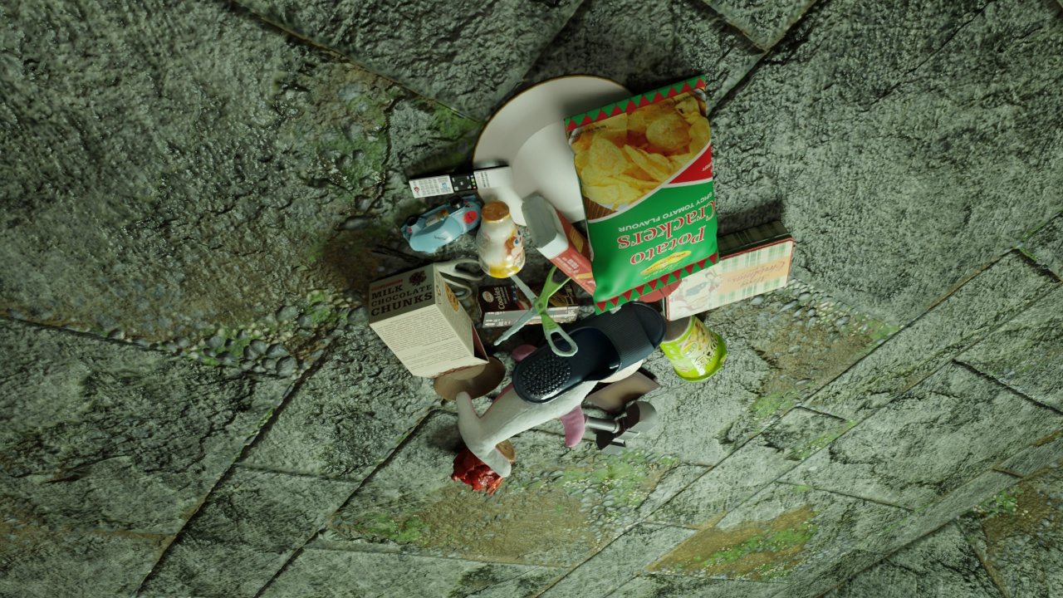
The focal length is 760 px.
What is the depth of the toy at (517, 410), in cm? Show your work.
Edges: (485, 465), (594, 381)
Physical size parallel to the image plane ~ 22.1 cm
Size in the image = sqrt((594 - 485)**2 + (465 - 381)**2) = 138 px
Depth = focal length * physical size / size in the image = 760 * 22.1 / 138 = 121.7 cm
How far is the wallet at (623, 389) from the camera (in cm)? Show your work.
Edges: (587, 406), (654, 376)
Physical size parallel to the image plane ~ 13.4 cm
Size in the image = sqrt((654 - 587)**2 + (406 - 376)**2) = 73 px
Depth = focal length * physical size / size in the image = 760 * 13.4 / 73 = 139.5 cm
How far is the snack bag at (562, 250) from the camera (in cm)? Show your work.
Edges: (521, 206), (594, 280)
Physical size parallel to the image plane ~ 13.9 cm
Size in the image = sqrt((594 - 521)**2 + (280 - 206)**2) = 104 px
Depth = focal length * physical size / size in the image = 760 * 13.9 / 104 = 101.6 cm
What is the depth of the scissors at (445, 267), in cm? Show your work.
Edges: (376, 246), (472, 293)
Physical size parallel to the image plane ~ 14.6 cm
Size in the image = sqrt((472 - 376)**2 + (293 - 246)**2) = 107 px
Depth = focal length * physical size / size in the image = 760 * 14.6 / 107 = 103.7 cm
